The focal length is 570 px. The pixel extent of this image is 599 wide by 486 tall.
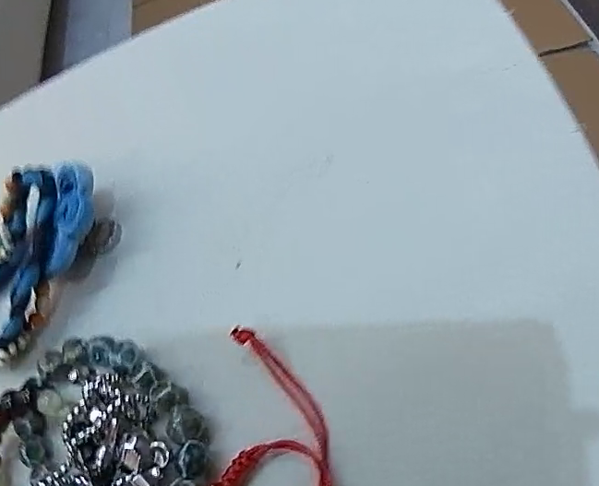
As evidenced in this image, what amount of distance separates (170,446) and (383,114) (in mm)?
114

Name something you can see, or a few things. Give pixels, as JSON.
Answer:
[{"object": "silver chain", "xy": [89, 471]}, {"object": "blue braided bracelet", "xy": [25, 268]}]

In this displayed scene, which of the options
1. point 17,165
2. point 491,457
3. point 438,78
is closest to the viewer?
point 491,457

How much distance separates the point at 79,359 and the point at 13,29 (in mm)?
836

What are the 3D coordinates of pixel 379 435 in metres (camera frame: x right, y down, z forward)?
(0.019, 0.045, 0.128)

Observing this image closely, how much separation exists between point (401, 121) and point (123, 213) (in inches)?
3.67

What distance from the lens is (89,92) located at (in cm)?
22.1

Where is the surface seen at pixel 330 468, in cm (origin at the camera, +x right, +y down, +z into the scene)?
(0.8, 5.3, 12.8)

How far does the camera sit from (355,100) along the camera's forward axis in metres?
0.176

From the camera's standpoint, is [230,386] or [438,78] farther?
[438,78]

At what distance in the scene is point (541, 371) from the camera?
0.123 metres

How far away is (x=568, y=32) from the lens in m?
0.736

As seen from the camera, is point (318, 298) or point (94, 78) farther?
point (94, 78)

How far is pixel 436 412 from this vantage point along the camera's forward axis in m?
0.127

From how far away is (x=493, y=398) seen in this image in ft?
0.407

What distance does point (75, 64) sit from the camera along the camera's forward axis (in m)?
1.001

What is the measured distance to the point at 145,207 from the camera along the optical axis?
0.182m
